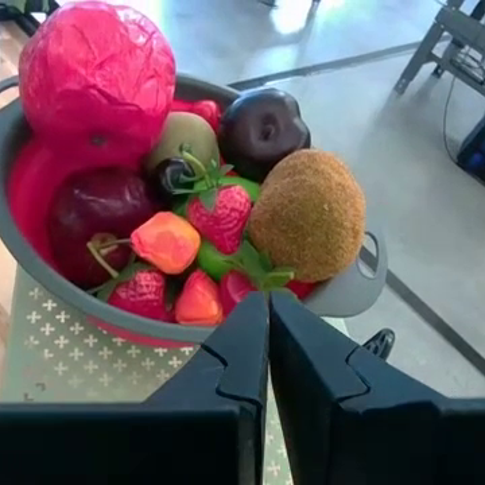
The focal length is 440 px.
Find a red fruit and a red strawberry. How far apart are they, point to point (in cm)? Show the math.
Red fruit: pixel (220, 222), depth ≈ 21.5 cm
Red strawberry: pixel (235, 284), depth ≈ 22.0 cm
Gap across the image ≈ 3.1 cm
Depth gap = 22.0 - 21.5 = 0.5 cm
Straight-line distance = √(gap across the image² + depth gap²) = √(3.1² + 0.5²) = 3.1 cm
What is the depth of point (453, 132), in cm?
271.9
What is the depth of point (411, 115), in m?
2.743
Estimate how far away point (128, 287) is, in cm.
20.8
